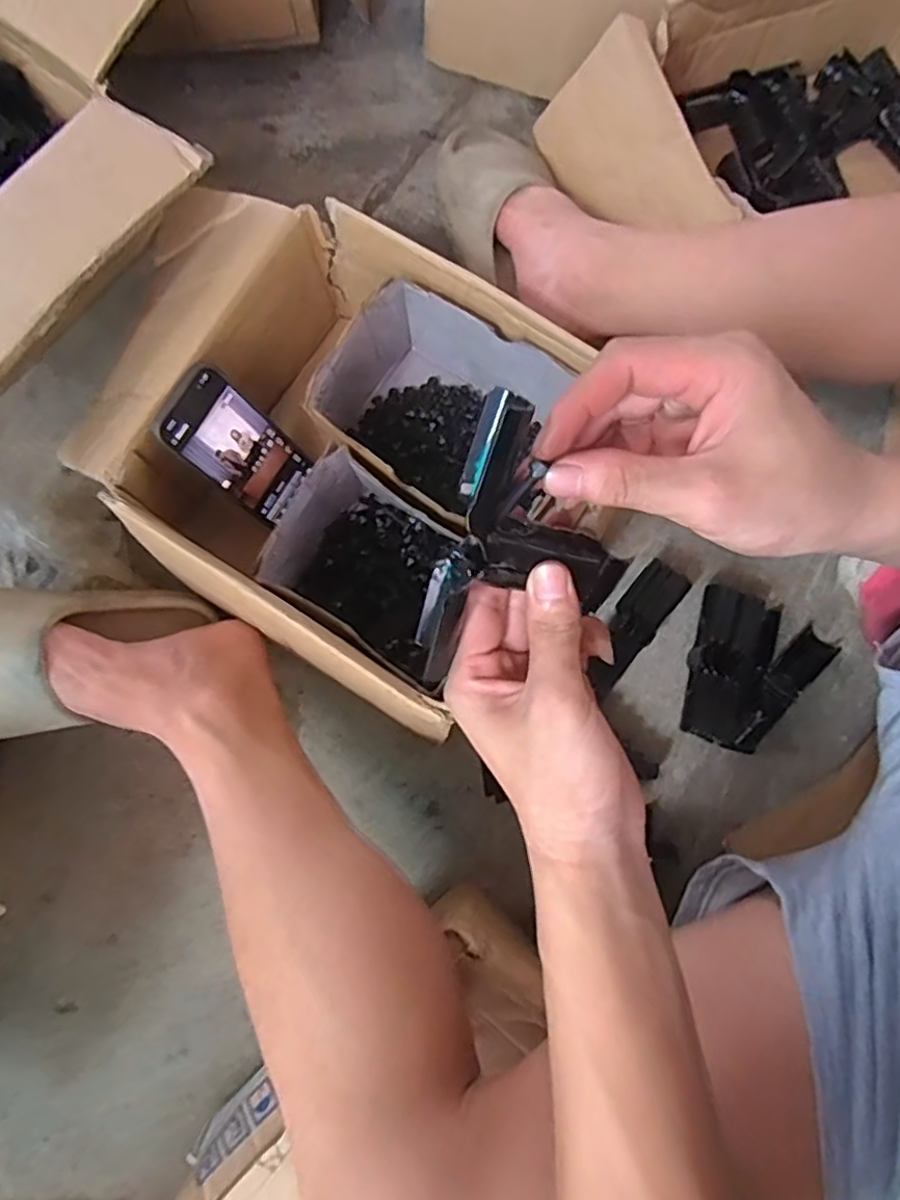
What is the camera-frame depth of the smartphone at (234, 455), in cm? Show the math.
Edge pixels: (172, 398), (295, 493)
Actual size across the view ≈ 12.7 cm
Size in pixels = √((295 − 172)² + (493 − 398)²) = 155 px
Focal length ≈ 650 px
Distance = focal length × actual size ÷ size in pixels = 650 × 12.7 ÷ 155 = 53.3 cm
